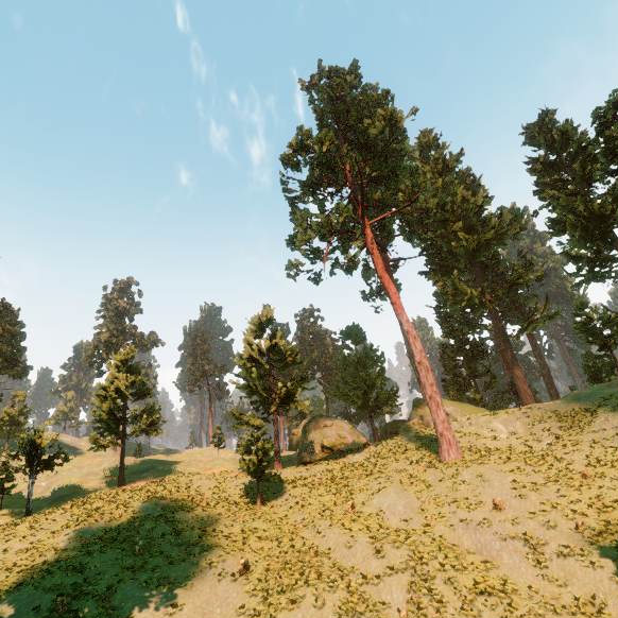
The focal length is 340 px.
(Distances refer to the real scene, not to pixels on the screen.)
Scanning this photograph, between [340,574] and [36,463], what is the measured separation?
2894cm

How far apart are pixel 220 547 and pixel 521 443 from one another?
78.4 feet

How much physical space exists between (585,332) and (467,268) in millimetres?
18838

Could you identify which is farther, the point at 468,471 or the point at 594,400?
the point at 594,400

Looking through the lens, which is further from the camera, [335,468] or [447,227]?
[447,227]

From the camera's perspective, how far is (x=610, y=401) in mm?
28264

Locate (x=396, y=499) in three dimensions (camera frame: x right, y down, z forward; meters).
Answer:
(5.68, 12.35, 22.25)

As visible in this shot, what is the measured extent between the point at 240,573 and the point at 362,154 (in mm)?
38637

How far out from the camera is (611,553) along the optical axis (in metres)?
16.1

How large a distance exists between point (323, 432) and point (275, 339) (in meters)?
10.5

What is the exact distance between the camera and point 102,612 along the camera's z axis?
15311mm

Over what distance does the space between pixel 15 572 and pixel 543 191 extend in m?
65.5

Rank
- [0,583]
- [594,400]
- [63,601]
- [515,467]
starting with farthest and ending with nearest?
[594,400] > [515,467] > [0,583] > [63,601]

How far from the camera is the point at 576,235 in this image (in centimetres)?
4305

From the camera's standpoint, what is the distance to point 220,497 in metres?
27.6

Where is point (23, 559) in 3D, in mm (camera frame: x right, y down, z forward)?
(-17027, 14903, 20272)

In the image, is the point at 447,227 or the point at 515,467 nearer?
the point at 515,467

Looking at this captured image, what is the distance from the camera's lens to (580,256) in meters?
41.1

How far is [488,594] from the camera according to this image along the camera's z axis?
15125mm

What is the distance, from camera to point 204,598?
16.3 metres

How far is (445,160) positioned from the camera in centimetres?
5572

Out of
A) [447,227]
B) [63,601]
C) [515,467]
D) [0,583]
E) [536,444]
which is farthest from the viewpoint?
[447,227]

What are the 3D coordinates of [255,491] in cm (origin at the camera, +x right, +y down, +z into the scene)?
(-445, 1504, 2824)
